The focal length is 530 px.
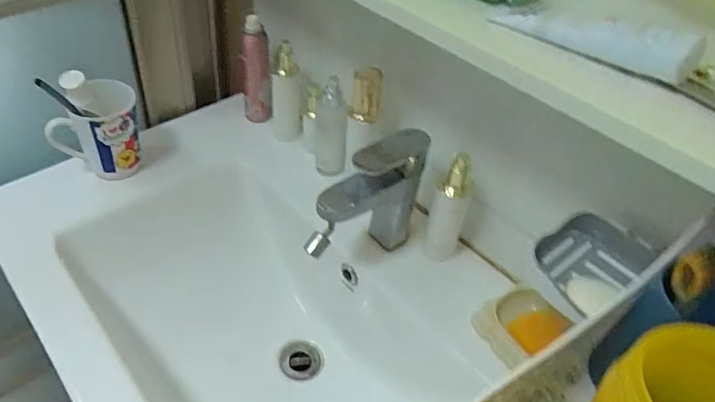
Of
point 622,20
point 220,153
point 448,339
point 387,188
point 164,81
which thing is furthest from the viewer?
point 164,81

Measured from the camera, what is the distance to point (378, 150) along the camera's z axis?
621mm

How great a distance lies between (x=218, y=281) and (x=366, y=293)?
0.708 feet

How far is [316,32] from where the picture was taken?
71.7cm

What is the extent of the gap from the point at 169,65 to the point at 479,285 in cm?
76.7

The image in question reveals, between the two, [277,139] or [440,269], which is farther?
[277,139]

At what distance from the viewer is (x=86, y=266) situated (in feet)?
2.250

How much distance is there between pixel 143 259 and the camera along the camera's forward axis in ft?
2.355

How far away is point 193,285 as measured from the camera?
29.08 inches

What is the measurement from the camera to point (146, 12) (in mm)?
1011

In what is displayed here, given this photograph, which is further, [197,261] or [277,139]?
[277,139]

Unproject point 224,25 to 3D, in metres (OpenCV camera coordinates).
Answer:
(-0.219, -0.286, 0.871)

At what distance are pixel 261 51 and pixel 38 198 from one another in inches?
15.10

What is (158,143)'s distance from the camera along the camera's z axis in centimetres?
80.4

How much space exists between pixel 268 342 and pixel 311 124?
13.16 inches

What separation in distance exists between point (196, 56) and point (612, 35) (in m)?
0.766

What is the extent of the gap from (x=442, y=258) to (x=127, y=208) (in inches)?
17.34

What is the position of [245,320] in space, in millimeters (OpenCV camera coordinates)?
(-166, 177, 756)

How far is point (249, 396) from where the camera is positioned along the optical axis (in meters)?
0.737

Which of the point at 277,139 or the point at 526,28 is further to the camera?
the point at 277,139

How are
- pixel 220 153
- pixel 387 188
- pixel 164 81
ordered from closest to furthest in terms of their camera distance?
pixel 387 188 < pixel 220 153 < pixel 164 81

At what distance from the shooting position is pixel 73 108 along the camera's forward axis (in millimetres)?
653

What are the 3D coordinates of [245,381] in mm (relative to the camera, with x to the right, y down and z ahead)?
(-163, 265, 742)
